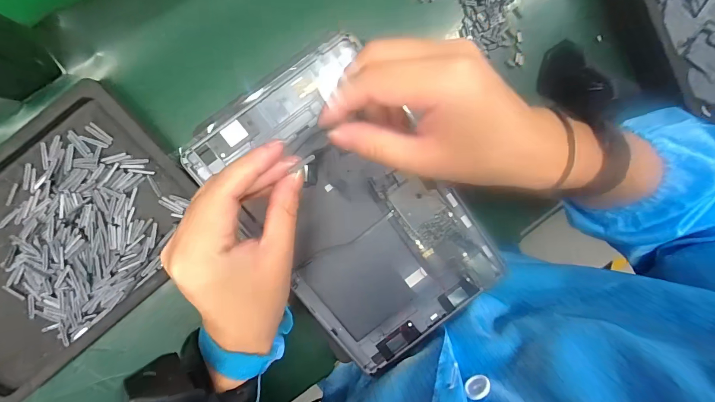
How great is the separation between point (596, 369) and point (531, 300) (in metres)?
0.09

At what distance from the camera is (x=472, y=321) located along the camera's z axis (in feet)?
0.95

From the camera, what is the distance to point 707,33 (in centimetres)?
33.1

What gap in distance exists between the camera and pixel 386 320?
0.992 feet

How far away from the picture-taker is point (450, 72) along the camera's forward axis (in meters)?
0.15

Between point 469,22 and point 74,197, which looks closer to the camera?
point 74,197

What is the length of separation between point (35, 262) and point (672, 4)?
0.63m

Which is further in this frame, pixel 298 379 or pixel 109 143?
pixel 298 379

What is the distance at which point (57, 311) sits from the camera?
273 millimetres

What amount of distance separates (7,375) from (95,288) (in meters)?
0.10

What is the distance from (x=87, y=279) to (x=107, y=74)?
16.9 cm

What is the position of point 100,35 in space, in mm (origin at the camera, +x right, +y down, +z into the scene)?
(-202, -131, 255)

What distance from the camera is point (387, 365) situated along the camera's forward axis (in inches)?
11.93

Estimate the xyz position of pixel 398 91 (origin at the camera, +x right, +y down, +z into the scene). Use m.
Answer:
(0.020, -0.052, 0.155)

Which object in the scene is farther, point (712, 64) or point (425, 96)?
point (712, 64)

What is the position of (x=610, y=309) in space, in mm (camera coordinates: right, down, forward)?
(186, 80, 239)

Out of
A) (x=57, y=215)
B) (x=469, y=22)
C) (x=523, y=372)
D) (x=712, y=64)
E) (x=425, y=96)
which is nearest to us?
(x=425, y=96)

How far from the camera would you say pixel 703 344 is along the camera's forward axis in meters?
0.19

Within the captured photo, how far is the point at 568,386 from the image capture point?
0.671 feet

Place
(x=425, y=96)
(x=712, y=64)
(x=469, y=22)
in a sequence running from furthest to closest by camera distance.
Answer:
(x=712, y=64) > (x=469, y=22) > (x=425, y=96)

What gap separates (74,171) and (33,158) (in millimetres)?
31

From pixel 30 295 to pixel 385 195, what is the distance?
306mm

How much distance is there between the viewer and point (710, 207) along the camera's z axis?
225mm
